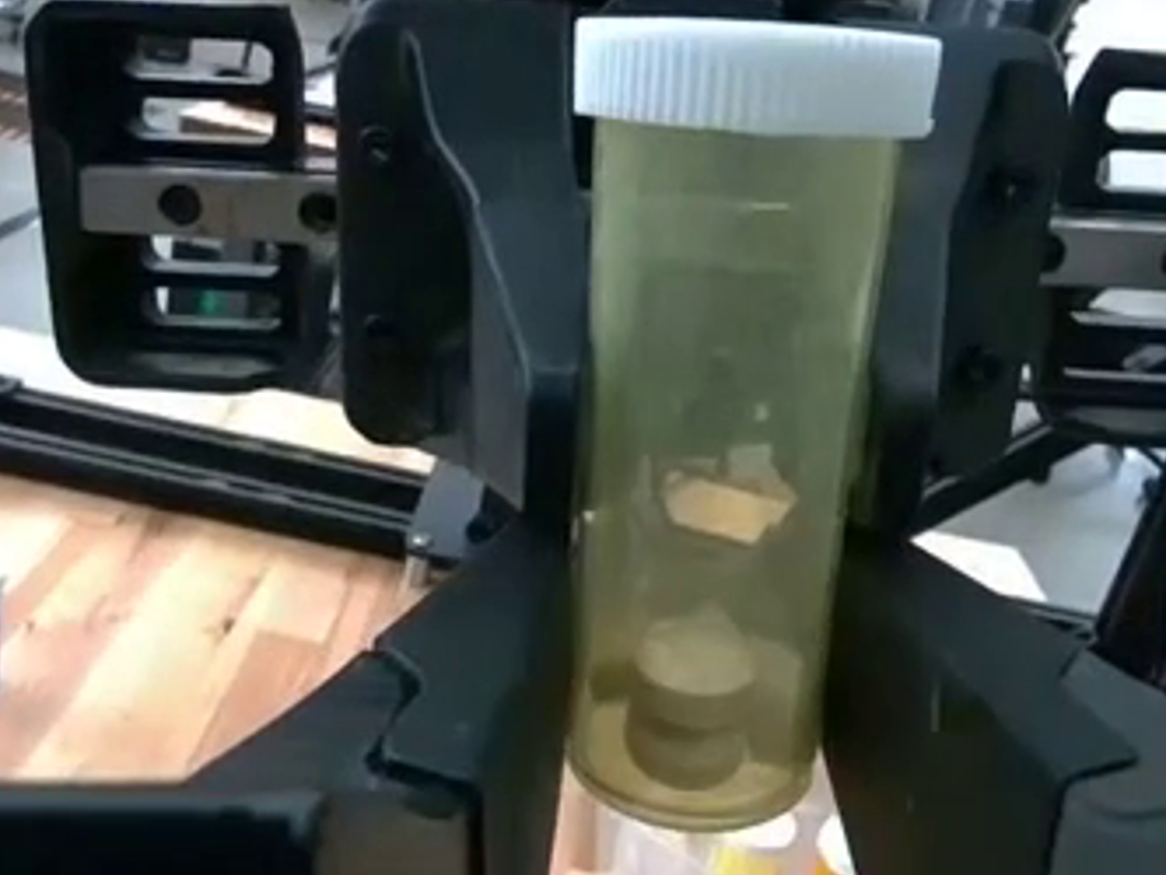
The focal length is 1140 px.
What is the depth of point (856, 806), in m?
0.089
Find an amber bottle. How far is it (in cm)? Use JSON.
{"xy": [733, 432], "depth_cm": 8.5}
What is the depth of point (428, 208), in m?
0.140
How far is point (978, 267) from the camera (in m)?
0.140
